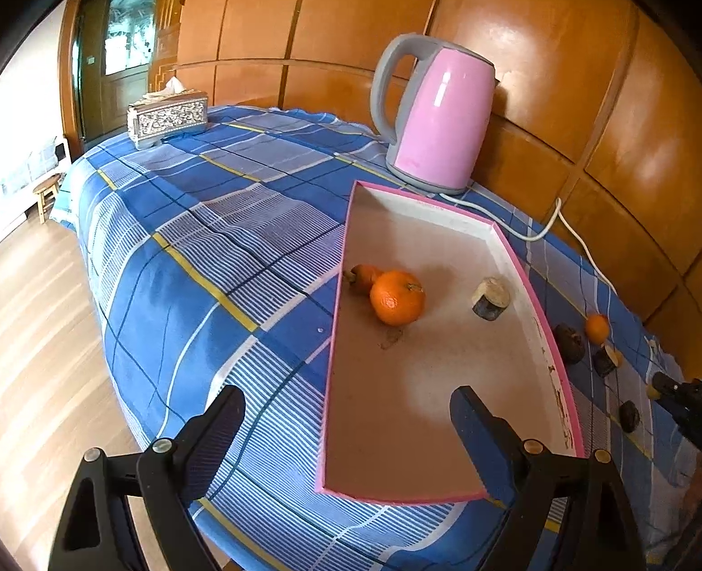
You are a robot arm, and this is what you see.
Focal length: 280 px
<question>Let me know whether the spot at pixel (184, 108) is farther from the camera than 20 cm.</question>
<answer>Yes.</answer>
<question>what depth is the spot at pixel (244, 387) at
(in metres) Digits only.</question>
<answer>0.153</answer>
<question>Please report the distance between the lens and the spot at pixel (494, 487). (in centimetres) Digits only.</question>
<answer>5.9</answer>
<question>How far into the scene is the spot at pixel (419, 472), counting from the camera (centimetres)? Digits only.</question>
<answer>12.7</answer>
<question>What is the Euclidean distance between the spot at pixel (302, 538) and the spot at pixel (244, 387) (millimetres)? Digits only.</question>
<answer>123</answer>
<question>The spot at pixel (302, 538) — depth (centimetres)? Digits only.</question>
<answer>13.4</answer>
